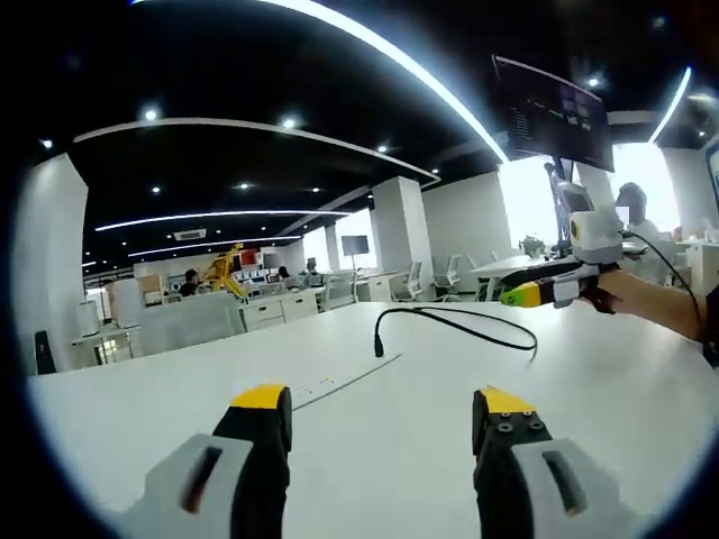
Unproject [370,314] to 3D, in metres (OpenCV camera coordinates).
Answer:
(-0.026, 0.146, 0.880)

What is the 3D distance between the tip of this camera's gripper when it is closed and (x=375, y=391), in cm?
22.9

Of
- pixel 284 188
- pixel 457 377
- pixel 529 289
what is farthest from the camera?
pixel 284 188

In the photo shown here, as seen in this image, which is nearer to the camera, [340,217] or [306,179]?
[306,179]

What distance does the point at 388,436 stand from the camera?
0.213 metres

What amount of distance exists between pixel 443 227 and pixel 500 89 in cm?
364.8

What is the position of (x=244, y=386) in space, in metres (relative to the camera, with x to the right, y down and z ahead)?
(-0.243, 0.202, 0.349)

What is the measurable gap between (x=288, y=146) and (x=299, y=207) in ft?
9.454

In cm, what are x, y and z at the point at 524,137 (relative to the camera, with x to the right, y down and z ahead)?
(44.9, -42.3, 53.1)

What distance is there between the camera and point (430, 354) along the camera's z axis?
1.390 ft

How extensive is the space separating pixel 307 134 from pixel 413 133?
5.396ft

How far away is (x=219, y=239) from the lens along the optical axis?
17.519 ft

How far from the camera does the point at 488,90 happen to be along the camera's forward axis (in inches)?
77.73

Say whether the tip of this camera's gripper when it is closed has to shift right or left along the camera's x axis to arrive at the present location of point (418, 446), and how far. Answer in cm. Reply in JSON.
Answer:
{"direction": "right", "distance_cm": 4.4}

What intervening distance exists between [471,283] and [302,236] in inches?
185.77

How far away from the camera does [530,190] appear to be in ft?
12.071

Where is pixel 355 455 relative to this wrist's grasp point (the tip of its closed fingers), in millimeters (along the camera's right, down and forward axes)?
(-19, 129, 62)

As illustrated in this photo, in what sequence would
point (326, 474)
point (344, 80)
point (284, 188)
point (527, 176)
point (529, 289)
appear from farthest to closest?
point (284, 188) → point (527, 176) → point (344, 80) → point (529, 289) → point (326, 474)

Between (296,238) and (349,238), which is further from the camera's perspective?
(296,238)

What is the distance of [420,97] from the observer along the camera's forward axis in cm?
227.0

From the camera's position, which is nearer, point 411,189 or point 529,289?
point 529,289

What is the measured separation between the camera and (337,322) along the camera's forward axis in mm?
813

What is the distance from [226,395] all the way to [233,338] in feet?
1.571

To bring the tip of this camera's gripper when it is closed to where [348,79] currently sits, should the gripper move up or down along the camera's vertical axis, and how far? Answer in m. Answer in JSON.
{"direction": "up", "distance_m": 2.121}

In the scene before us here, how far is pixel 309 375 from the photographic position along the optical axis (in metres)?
0.395

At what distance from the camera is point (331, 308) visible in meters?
2.707

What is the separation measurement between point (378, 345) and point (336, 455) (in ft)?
0.868
